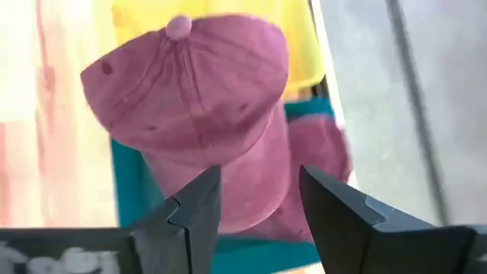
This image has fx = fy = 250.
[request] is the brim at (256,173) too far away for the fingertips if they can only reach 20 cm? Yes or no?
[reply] No.
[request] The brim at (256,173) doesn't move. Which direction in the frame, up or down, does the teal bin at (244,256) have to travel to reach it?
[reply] up
